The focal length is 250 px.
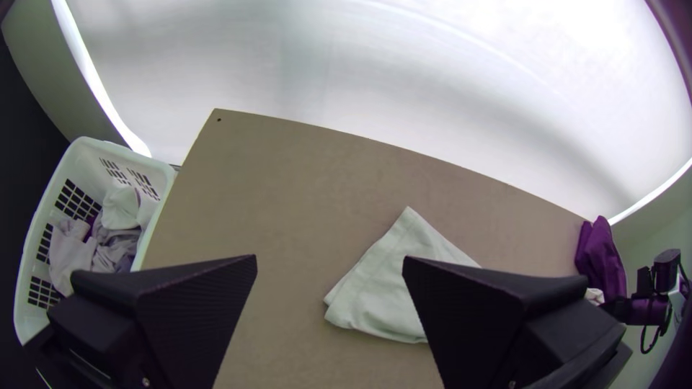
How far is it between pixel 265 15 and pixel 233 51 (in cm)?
9.2

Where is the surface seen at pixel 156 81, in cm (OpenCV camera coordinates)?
(-37.0, -25.5, 39.6)

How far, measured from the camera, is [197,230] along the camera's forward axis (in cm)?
30.9

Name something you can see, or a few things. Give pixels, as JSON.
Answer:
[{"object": "white basket", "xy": [32, 245]}]

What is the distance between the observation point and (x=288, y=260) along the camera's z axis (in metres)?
0.310

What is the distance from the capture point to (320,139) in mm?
397

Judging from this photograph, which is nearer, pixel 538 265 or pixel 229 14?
pixel 229 14

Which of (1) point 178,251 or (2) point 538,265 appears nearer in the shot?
(1) point 178,251

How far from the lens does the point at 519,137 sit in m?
0.381

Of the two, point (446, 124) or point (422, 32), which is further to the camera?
point (446, 124)

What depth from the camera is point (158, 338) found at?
4.2cm

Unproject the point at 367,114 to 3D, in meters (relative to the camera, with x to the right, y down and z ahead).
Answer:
(0.072, -0.155, 0.434)

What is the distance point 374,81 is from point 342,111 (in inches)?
3.62

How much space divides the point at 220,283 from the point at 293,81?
392 mm

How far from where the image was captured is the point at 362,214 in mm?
350

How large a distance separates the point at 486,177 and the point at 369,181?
9.92 inches

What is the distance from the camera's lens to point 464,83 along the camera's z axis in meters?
0.324

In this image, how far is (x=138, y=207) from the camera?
15.35 inches
